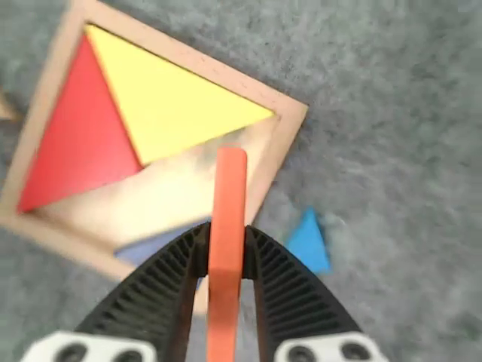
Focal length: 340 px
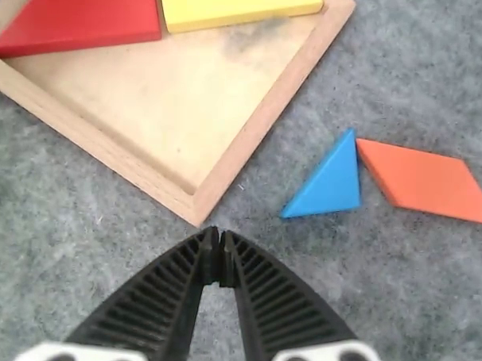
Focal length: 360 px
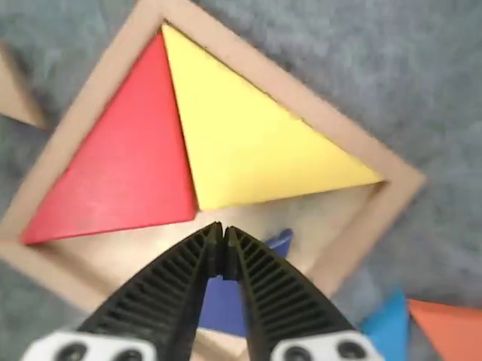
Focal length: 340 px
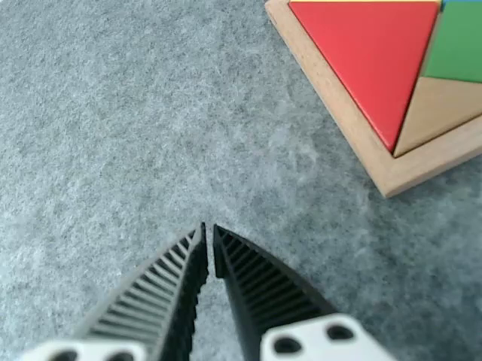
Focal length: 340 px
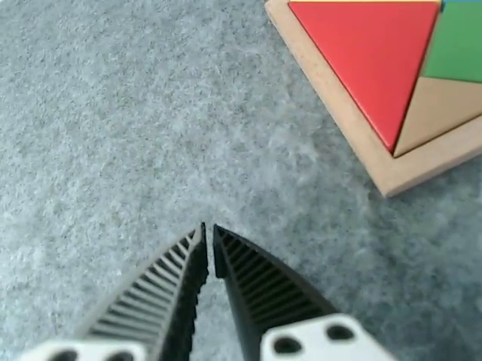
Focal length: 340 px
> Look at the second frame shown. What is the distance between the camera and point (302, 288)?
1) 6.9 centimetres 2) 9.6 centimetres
2)
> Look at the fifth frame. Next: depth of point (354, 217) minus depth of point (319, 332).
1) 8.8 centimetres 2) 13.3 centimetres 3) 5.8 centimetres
3)
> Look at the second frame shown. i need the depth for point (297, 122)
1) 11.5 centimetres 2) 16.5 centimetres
2)
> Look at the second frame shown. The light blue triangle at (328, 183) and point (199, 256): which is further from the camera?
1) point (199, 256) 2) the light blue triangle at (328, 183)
2)
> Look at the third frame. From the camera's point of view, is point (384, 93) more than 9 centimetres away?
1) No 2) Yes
2)
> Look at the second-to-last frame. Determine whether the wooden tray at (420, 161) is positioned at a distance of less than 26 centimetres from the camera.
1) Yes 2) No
1)
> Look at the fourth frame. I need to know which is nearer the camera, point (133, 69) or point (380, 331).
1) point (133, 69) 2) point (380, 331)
2)
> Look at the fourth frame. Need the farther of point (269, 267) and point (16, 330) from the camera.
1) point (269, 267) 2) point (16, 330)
2)
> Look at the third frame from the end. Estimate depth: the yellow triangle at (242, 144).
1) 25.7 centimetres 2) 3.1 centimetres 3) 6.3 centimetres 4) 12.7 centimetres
4)
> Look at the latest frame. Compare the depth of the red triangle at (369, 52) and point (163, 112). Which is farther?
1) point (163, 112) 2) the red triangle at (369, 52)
1)
